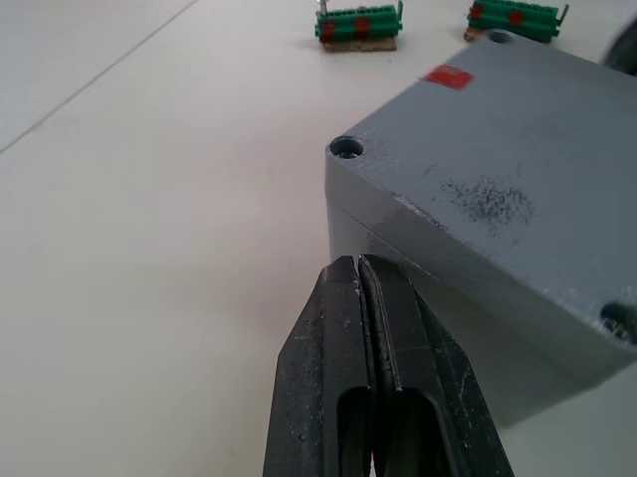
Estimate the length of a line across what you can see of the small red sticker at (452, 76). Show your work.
True size ~ 1.0 cm
Endpoints: (432, 71), (469, 82)
Size in the image = sqrt((469 - 432)**2 + (82 - 71)**2) = 39 px
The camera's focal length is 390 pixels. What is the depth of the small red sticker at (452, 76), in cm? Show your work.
Distance from the camera = focal length * true size / size in the image = 390 * 1.0 / 39 = 10.0 cm
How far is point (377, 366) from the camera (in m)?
0.07
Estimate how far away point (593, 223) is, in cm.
7.4
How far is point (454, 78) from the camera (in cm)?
10.3
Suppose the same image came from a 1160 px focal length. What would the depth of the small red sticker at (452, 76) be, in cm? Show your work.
Distance from the camera = focal length * true size / size in the image = 1160 * 1.0 / 39 = 29.7 cm
